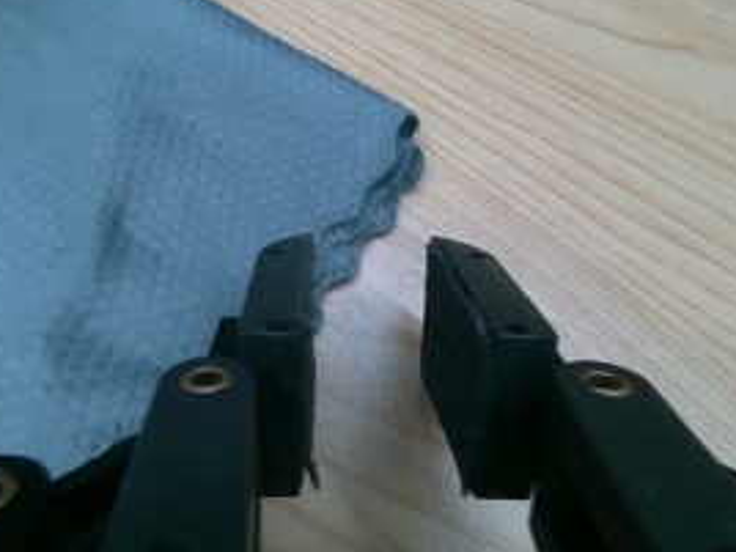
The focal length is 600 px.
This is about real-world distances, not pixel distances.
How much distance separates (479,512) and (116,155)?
0.091 meters

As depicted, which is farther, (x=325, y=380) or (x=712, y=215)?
(x=712, y=215)

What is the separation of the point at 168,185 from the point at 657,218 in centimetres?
10.2

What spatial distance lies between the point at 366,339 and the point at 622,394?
0.173 feet

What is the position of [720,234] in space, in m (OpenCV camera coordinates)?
(0.075, -0.009, 0.132)

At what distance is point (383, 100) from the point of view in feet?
0.445

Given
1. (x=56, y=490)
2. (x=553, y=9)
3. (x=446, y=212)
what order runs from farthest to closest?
(x=553, y=9) > (x=446, y=212) > (x=56, y=490)

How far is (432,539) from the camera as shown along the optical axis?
0.100 m

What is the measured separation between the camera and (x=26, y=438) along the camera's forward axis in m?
0.084

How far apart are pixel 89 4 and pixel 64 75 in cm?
2.4

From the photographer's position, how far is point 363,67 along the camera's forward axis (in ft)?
0.470

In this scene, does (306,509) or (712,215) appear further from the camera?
(712,215)

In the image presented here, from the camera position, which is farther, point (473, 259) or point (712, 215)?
point (712, 215)

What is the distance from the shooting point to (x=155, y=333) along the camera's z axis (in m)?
0.094

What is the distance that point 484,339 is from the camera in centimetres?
7.3

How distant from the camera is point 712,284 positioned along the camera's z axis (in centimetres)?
12.7

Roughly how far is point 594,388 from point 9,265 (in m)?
0.091

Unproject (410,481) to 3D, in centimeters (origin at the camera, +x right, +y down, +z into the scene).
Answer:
(0.7, 3.5, 10.3)

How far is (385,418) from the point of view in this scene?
0.353 ft

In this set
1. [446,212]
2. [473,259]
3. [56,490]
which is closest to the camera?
[56,490]

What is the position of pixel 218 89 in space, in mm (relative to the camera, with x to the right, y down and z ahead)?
(-31, -39, 121)

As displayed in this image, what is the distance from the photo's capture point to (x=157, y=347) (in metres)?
0.093
